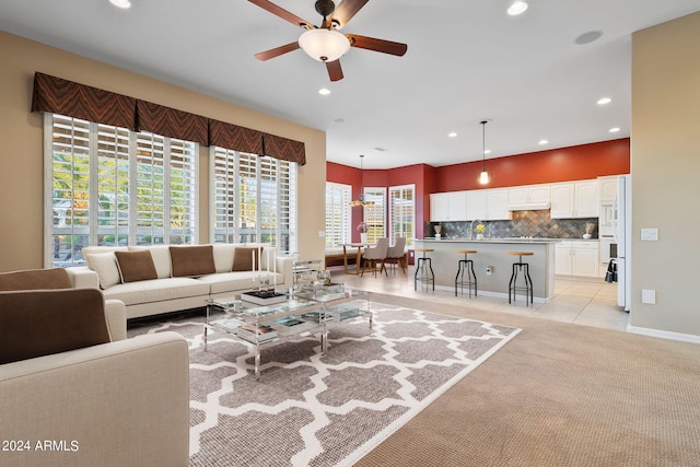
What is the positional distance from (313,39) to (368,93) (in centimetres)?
234

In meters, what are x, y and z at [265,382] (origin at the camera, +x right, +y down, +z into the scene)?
(-0.59, 1.03, 2.27)

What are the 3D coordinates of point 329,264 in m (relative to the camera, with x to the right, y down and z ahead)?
(-0.56, 0.85, 9.12)

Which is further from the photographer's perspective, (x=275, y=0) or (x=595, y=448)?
(x=275, y=0)

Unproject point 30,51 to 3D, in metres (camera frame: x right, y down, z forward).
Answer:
(-3.35, -1.90, 3.43)

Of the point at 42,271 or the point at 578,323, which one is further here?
the point at 578,323

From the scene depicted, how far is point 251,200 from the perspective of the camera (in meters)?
5.43

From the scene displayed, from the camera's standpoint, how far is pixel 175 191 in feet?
14.9

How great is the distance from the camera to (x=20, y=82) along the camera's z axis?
3.37 m

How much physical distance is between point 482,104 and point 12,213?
6.11m

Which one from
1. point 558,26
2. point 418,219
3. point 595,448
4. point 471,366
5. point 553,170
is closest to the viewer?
point 595,448

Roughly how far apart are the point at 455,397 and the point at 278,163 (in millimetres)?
4789

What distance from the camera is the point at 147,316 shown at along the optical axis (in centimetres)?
358

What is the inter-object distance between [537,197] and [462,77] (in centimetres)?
478

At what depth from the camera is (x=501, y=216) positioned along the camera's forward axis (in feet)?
27.5

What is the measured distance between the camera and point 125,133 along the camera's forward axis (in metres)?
4.11

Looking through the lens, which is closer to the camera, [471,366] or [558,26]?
[471,366]

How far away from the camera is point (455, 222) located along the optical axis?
936cm

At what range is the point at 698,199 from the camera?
3.02m

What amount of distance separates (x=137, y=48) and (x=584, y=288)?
7862 mm

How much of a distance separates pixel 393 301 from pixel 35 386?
4297 mm

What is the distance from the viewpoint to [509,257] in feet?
17.5

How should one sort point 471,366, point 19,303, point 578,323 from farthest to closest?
point 578,323
point 471,366
point 19,303
